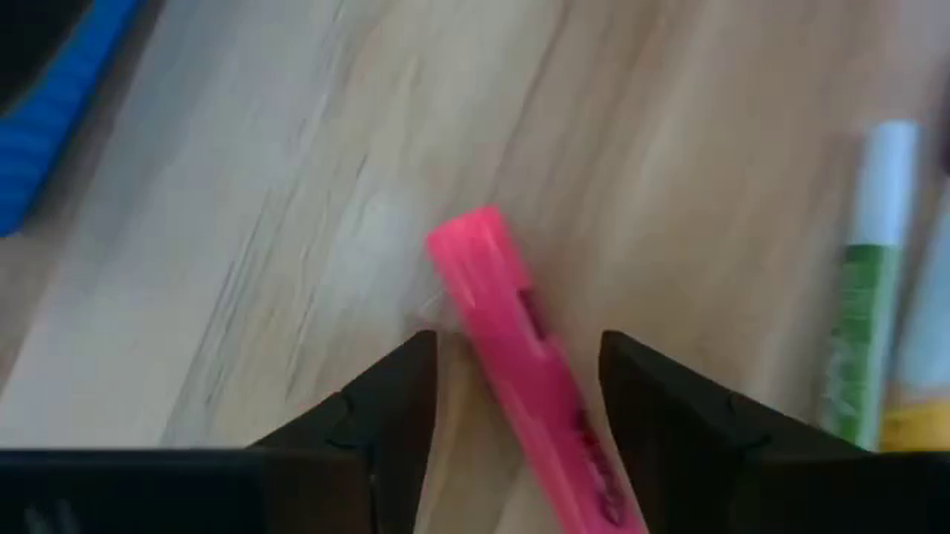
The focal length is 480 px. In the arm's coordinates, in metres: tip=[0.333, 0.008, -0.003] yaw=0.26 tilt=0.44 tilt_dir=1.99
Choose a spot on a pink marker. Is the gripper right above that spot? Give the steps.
Pink marker: pixel (529, 364)
Going straight down, the gripper lands at: (522, 355)
Error right in the image ≈ 0.001 m
Error up in the image ≈ -0.001 m
Image right, in the arm's axes = (cos(yaw), sin(yaw)) = (cos(0.26), sin(0.26)) = (0.966, 0.257)
Image up, in the arm's axes = (-sin(yaw), cos(yaw)) = (-0.257, 0.966)
Move = error right × image right + error up × image up = 0.001 × (0.966, 0.257) + (-0.001) × (-0.257, 0.966) = (0.001, -0.001) m
New position = tip + move = (0.333, 0.008) + (0.001, -0.001) = (0.334, 0.007) m
Distance to move = √(0.001² + (-0.001)²) = 0.001 m
Lined up (within 0.02 m)? 0.001 < 0.02, so yes
